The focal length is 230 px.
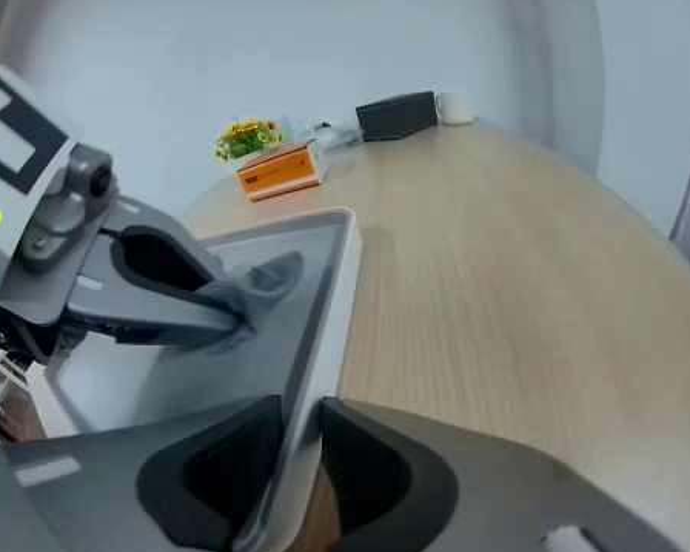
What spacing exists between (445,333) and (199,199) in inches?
34.00

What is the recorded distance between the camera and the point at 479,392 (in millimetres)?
107

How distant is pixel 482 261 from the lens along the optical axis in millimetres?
178

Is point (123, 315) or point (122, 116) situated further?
point (122, 116)

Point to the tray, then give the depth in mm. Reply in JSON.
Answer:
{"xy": [330, 304], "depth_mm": 133}

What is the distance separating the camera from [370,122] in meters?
0.573

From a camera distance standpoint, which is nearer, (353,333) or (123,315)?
(123,315)

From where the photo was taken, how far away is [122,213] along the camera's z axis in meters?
0.100

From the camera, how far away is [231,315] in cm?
13.7

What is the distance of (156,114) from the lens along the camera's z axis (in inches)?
28.67

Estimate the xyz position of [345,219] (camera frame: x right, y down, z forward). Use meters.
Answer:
(0.001, -0.055, 0.224)

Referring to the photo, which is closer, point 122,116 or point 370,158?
point 370,158

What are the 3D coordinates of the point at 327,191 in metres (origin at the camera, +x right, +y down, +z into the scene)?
(-0.027, -0.140, 0.377)

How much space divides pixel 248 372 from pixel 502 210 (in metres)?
0.276

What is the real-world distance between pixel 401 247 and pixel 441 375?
0.124 meters

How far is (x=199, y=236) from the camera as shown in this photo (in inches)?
15.32

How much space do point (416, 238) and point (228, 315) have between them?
0.580 ft

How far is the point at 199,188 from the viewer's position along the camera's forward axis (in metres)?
0.960
